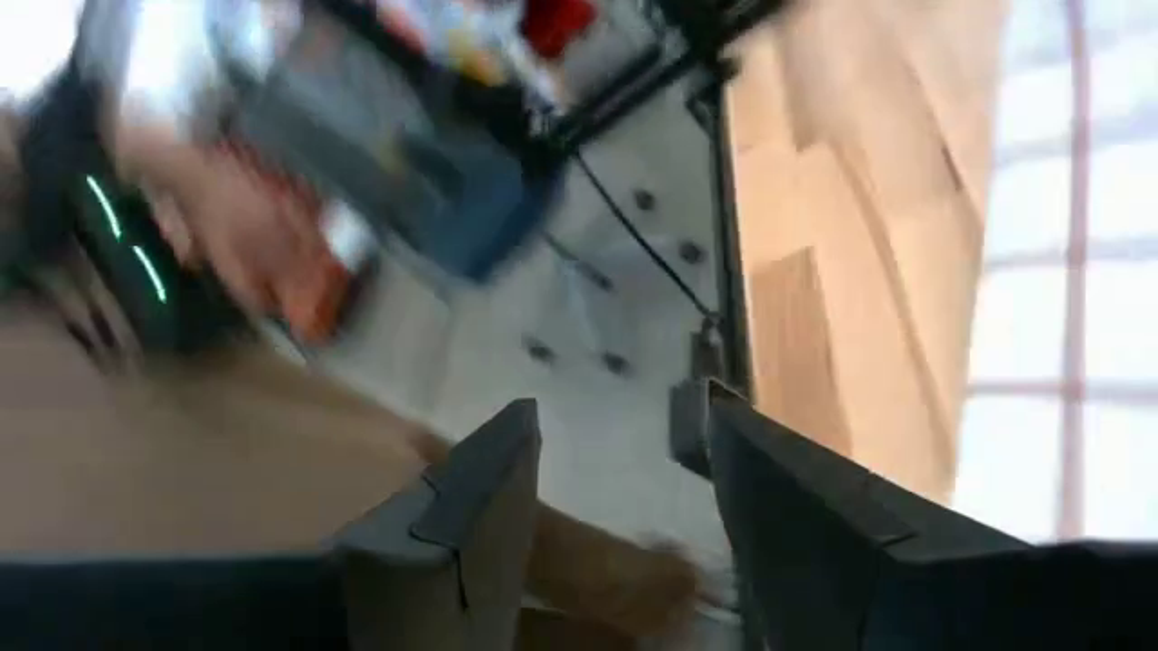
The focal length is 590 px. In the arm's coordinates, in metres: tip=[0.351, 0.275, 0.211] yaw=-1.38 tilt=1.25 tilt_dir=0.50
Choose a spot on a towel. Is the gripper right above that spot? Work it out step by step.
Towel: at (1086, 362)
Going straight down, the gripper lands: below the image
Error right in the image ~ 0.091 m
Error up in the image ~ 0.100 m
Image right, in the arm's axes = (cos(yaw), sin(yaw)) = (cos(-1.38), sin(-1.38)) = (0.190, -0.982)
Image up, in the arm's axes = (-sin(yaw), cos(yaw)) = (0.982, 0.190)
Move = error right * image right + error up * image up = 0.091 * (0.190, -0.982) + 0.100 * (0.982, 0.190) = (0.115, -0.070) m
Target = tip + move = (0.351, 0.275) + (0.115, -0.070) = (0.466, 0.205) m
Length of the move = sqrt(0.115**2 + (-0.070)**2) = 0.135 m
Lined up (within 0.02 m)? 0.135 >= 0.02, so no
